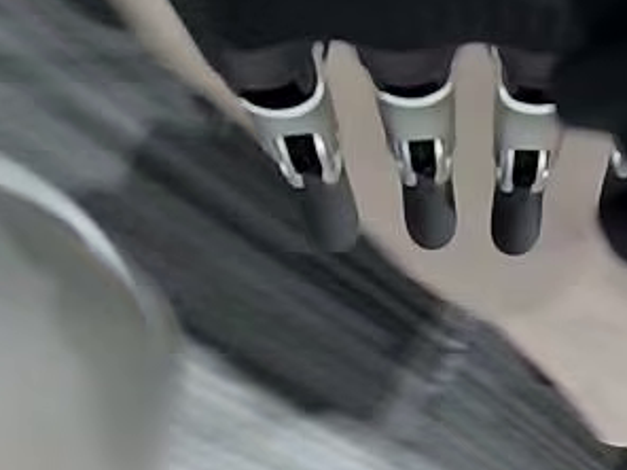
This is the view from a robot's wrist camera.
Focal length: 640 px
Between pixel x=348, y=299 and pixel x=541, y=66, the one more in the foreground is pixel x=541, y=66.
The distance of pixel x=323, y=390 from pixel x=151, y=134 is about 27.9 centimetres.
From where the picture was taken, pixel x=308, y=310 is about 65.3 centimetres away.
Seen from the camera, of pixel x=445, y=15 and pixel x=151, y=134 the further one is pixel x=151, y=134.
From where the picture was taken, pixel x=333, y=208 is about 16.5 centimetres away.
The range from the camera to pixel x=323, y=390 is 64.6 centimetres.
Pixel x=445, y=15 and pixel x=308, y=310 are 58.3 centimetres apart.
